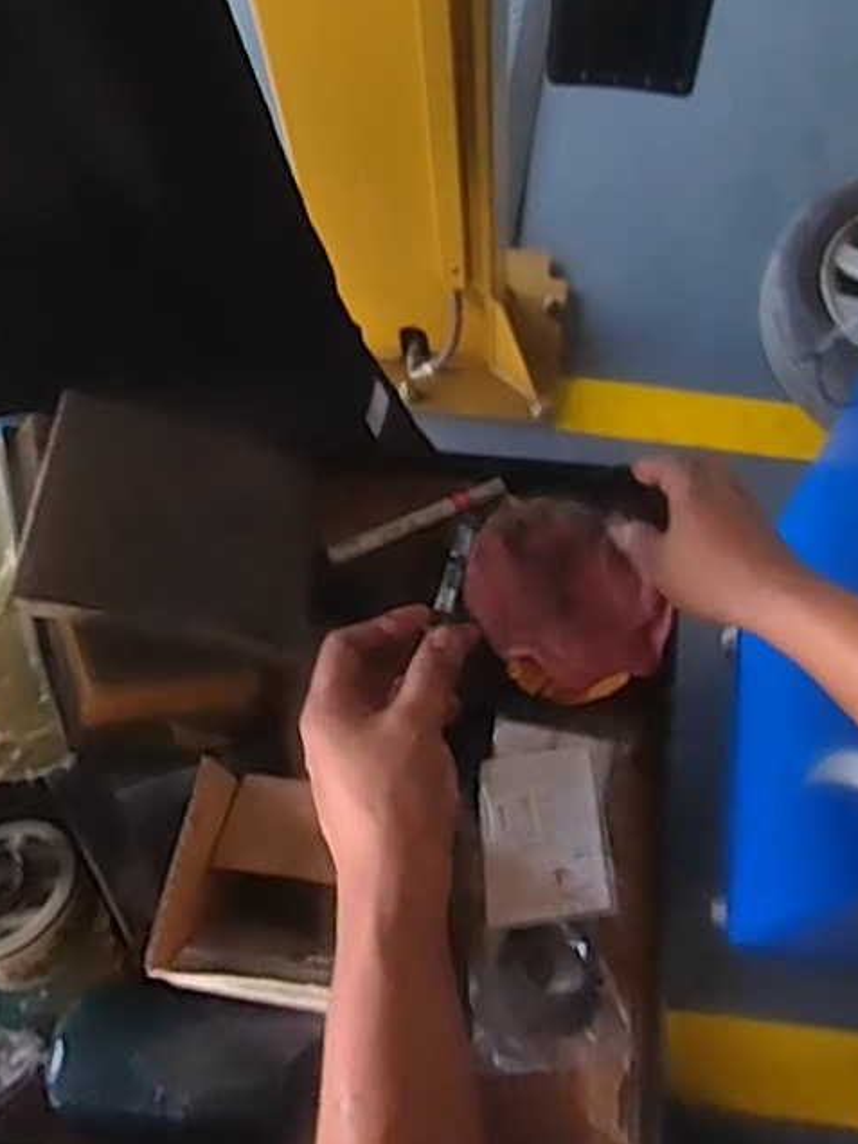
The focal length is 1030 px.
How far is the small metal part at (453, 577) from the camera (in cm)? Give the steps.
Edge pixels: (462, 523), (445, 619)
Real size ≈ 5.2 cm
Size in pixels = sqrt((462 - 445)^2 + (619 - 523)^2) = 97 px
Distance from the camera = focal length * real size / size in pixels = 1030 * 5.2 / 97 = 55.2 cm
